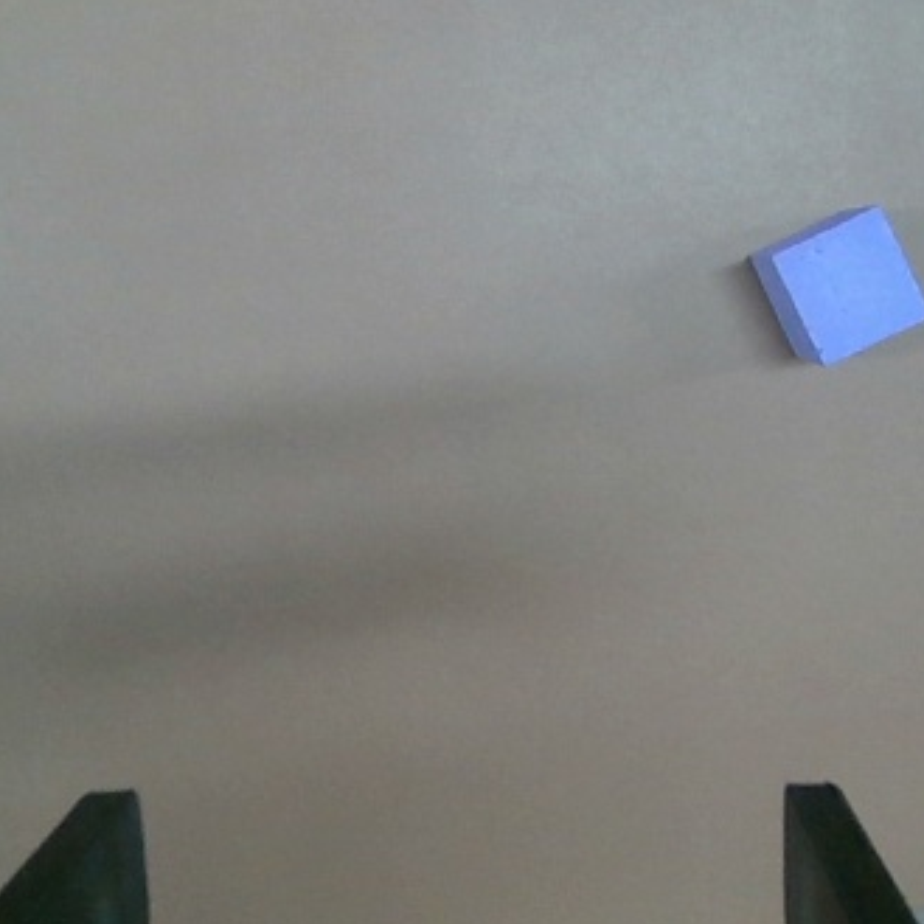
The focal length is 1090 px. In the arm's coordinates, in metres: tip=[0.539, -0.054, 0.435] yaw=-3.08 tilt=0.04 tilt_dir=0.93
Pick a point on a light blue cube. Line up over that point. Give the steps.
Light blue cube: pixel (843, 287)
Where the gripper would land: (531, 400)
Gap right in the picture ≈ 0.154 m
Gap up in the picture ≈ 0.063 m
Picture right, in the arm's axes = (cos(yaw), sin(yaw)) = (cos(-3.08), sin(-3.08)) = (-0.998, -0.062)
Picture up, in the arm's axes = (-sin(yaw), cos(yaw)) = (0.062, -0.998)
Move = gap right × picture right + gap up × picture up = 0.154 × (-0.998, -0.062) + 0.063 × (0.062, -0.998) = (-0.150, -0.072) m
Target = tip + move = (0.539, -0.054) + (-0.150, -0.072) = (0.389, -0.126) m
Distance to move = √((-0.150)² + (-0.072)²) = 0.166 m
Already lined up (within 0.02 m)? 0.166 ≥ 0.02, so no
